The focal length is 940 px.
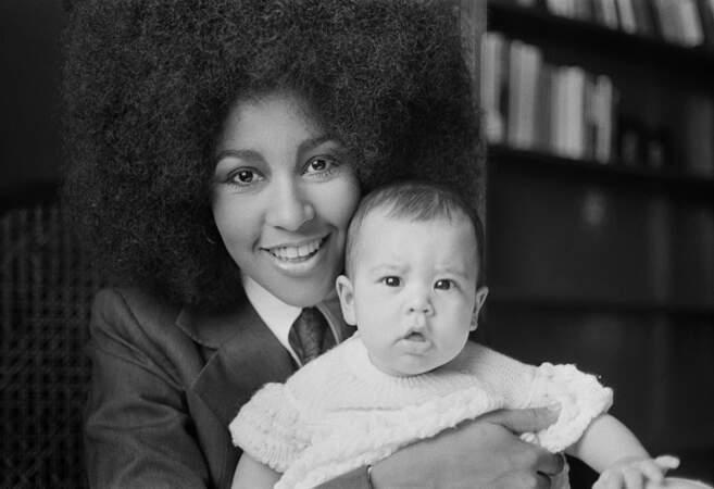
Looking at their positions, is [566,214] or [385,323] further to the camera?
[566,214]

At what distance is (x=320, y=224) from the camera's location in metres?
1.40

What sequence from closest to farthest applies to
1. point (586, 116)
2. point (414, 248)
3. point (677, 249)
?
point (414, 248)
point (586, 116)
point (677, 249)

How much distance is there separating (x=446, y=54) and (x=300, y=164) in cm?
29

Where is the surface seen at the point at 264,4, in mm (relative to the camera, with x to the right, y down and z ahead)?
(-132, -343, 1350)

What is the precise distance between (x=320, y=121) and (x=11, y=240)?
669 mm

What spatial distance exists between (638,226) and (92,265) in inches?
110

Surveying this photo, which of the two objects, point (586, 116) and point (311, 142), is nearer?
point (311, 142)

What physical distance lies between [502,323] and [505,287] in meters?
0.15

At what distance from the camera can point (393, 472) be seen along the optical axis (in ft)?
4.09

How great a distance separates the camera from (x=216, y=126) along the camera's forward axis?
1.39 meters

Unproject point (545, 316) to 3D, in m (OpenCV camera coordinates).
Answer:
(0.73, 0.28, 3.64)

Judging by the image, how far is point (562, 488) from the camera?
134 centimetres

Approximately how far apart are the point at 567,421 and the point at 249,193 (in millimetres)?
556

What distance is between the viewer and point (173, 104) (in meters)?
1.34

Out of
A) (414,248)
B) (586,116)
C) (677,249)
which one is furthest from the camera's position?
(677,249)

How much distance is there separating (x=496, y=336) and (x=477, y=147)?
75.5 inches

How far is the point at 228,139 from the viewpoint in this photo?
4.54 ft

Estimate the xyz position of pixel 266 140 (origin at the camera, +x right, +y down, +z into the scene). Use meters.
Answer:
(-0.13, -0.15, 1.36)

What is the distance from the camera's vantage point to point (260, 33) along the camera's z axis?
4.39 ft

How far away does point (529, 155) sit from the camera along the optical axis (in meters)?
3.21

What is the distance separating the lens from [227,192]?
1402mm

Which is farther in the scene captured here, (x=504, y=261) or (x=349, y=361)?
(x=504, y=261)
